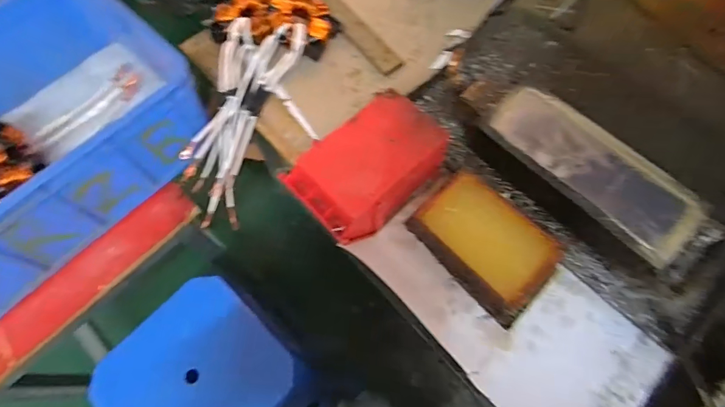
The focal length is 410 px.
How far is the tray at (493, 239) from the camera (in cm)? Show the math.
Opposite edges: (435, 194), (538, 292)
Actual span: about 22.5 cm
Apparent span = sqrt((538 - 435)^2 + (292 - 194)^2) = 142 px
Depth = focal length * actual span / apparent span = 410 * 22.5 / 142 = 65.0 cm
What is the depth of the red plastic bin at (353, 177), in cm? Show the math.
Opposite edges: (315, 217), (424, 112)
Actual span: about 24.6 cm
Apparent span = sqrt((424 - 315)^2 + (217 - 112)^2) = 151 px
Depth = focal length * actual span / apparent span = 410 * 24.6 / 151 = 66.8 cm
